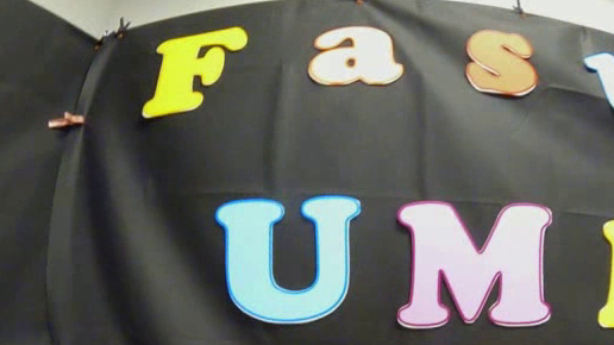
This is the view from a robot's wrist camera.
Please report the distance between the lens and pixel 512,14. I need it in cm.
91.7 cm
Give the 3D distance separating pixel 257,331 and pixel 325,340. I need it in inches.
6.2 in
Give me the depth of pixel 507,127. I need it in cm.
81.4 cm
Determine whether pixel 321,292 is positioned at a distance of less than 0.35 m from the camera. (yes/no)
no
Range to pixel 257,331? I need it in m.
0.777 m
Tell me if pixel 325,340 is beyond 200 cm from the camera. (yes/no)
no
